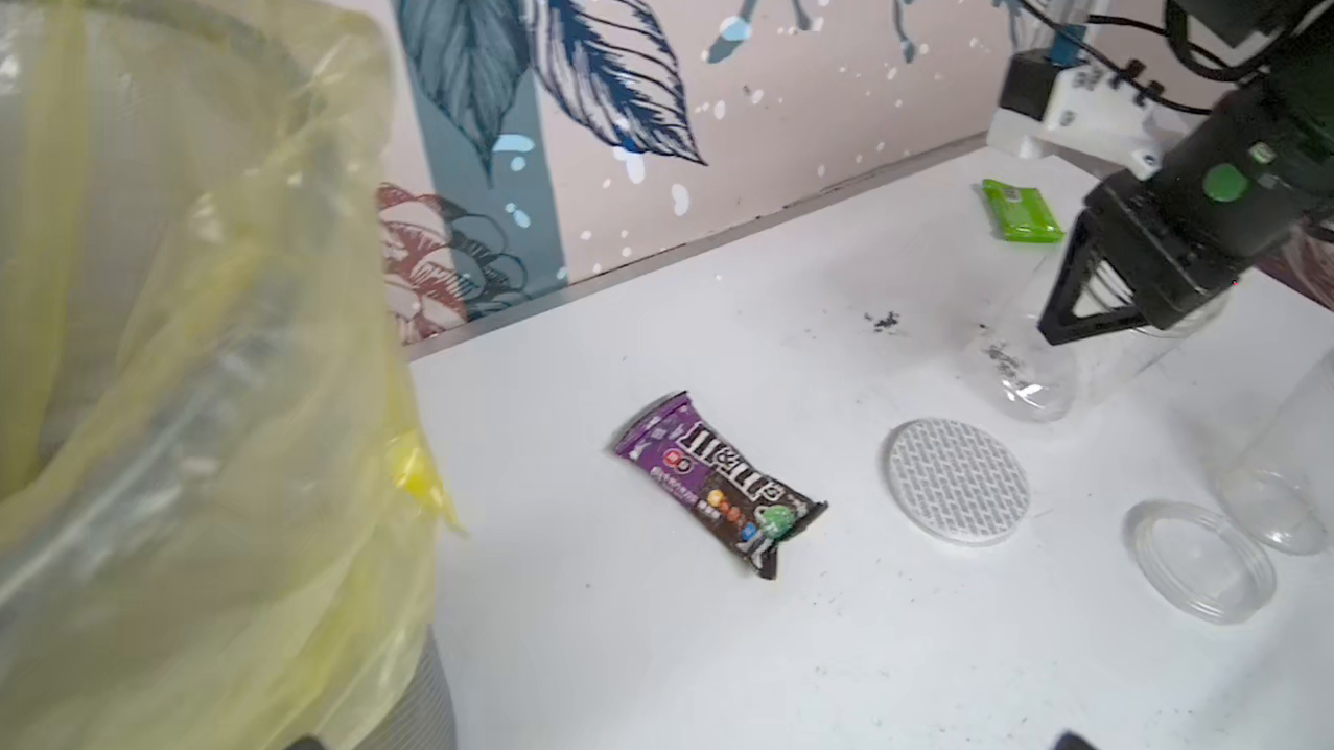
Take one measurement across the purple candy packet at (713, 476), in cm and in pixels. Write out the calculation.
Real size ≈ 12.1 cm
Endpoints: (637, 415), (790, 537)
Size in pixels = √((790 − 637)² + (537 − 415)²) = 196 px
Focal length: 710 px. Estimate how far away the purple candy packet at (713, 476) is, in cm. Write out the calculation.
Distance from the camera = focal length × real size ÷ size in pixels = 710 × 12.1 ÷ 196 = 43.8 cm
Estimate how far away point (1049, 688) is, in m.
0.360
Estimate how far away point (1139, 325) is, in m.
0.363
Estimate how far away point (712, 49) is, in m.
0.551
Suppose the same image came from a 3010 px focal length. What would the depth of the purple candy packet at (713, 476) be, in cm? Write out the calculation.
Distance from the camera = focal length × real size ÷ size in pixels = 3010 × 12.1 ÷ 196 = 185.8 cm
